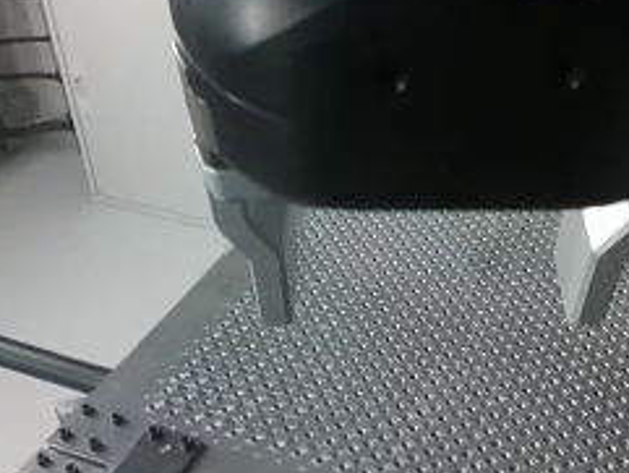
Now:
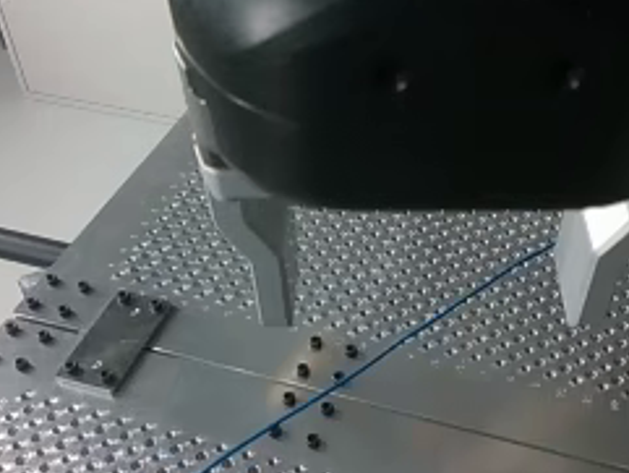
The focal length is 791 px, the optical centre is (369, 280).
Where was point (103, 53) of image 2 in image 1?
[170, 163]
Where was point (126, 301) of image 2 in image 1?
[156, 437]
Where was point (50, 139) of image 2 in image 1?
[113, 242]
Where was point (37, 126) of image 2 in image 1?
[103, 229]
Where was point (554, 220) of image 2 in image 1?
[601, 371]
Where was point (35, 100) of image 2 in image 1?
[103, 203]
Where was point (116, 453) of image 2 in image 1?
out of view
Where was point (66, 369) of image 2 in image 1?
out of view
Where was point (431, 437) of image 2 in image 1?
out of view
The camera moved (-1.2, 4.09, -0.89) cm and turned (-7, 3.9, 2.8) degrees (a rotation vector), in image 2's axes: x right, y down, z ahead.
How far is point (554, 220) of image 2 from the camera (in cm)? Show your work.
Match in image 1: (601, 371)
Lens distortion: small
Corrected for the turn = (601, 371) rotated by (7, -3.9, -2.8) degrees = (544, 263)
Parallax in y = 263 - 220 = 43 px
Pixels from centre = 263 - 280 = -17 px
Depth = (focal length * move down - pixels from centre * move ahead) / parallax = (791 * 4.09 - (-17) * (-0.89)) / 43 = (3235.19 - 15.13) / 43 = 3220.06 / 43 = 74.9 cm
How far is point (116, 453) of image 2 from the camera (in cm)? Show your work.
Match in image 1: out of view, so can't triangulate
Depth: about 56.9 cm
